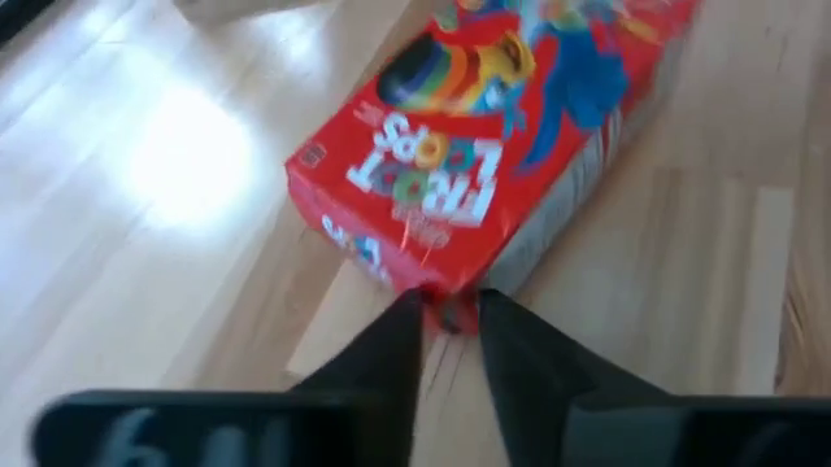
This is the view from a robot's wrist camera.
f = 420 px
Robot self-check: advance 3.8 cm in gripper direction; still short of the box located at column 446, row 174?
no
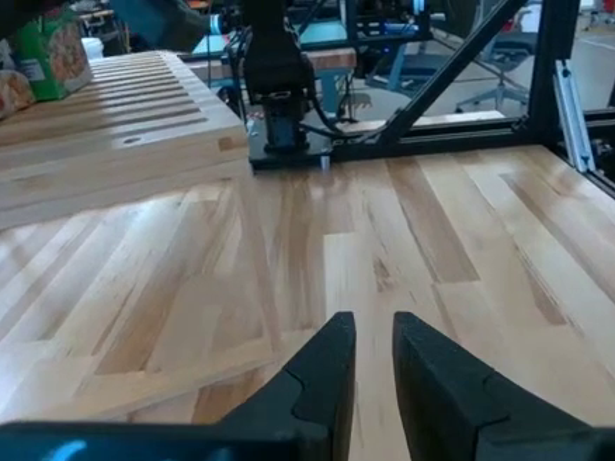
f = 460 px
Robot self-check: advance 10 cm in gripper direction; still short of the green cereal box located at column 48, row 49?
yes
